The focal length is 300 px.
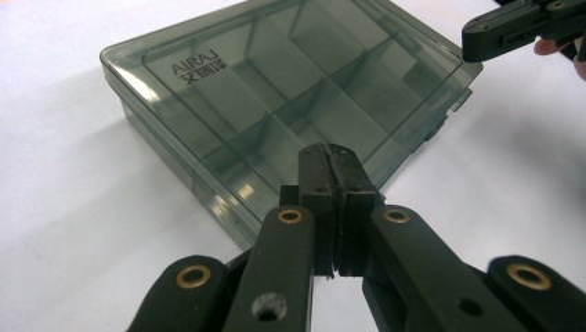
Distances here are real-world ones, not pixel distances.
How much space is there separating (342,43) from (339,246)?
0.173 metres

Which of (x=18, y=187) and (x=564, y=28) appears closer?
(x=18, y=187)

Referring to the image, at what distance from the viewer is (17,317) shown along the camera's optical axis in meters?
0.123

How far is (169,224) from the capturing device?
15.6 cm

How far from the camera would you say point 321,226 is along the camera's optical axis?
8.1 centimetres

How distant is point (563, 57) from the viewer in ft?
1.301

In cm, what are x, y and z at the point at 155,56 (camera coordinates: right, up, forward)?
(-7.2, 5.8, 15.7)

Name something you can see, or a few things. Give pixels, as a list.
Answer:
- box [277,104]

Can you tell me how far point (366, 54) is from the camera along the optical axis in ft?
0.712

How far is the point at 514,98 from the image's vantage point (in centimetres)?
31.8

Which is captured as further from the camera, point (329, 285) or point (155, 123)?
point (329, 285)

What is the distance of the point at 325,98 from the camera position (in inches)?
7.55

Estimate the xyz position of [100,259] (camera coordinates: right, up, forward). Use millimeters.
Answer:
(-91, -44, 140)

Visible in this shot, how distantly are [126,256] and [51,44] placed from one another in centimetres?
14.0

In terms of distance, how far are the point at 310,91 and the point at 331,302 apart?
122mm

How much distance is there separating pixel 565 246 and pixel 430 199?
5.06 inches

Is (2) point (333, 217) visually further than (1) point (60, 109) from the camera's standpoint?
No

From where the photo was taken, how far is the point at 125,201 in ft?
0.508
